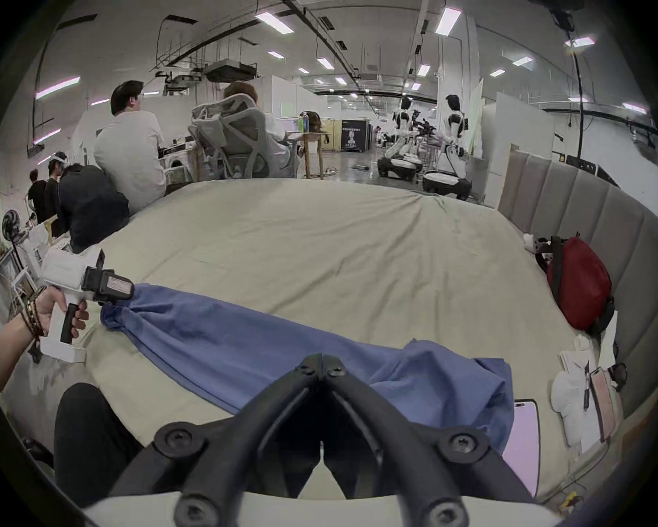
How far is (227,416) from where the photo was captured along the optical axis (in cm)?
16.9

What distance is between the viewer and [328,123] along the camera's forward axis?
6056 mm

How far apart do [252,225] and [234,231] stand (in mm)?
56

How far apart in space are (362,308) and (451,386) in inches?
7.27

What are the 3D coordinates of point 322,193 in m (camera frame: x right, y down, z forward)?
(-0.028, -0.290, 0.827)

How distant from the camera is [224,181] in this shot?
1.144 metres

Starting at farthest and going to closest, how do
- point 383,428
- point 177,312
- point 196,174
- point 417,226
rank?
point 196,174 → point 417,226 → point 177,312 → point 383,428

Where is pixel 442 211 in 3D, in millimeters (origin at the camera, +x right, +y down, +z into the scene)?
(453, -209, 727)

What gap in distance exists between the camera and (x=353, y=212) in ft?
2.144

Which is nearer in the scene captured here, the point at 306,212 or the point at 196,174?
the point at 306,212

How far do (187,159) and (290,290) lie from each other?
9.346 feet

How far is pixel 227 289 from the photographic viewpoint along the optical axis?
13.59 inches

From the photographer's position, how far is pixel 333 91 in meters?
5.650

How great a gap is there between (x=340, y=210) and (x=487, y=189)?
9.507 feet

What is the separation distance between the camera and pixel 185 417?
0.155 m

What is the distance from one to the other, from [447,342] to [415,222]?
44.6 centimetres

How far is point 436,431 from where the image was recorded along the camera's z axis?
51 mm

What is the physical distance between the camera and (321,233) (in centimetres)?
52.6

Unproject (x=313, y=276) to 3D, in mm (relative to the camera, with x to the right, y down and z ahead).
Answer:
(-29, 24, 384)

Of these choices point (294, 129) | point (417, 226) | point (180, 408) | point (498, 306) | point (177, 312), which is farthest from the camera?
point (294, 129)

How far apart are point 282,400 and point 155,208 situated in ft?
4.047

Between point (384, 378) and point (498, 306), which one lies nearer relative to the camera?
point (384, 378)
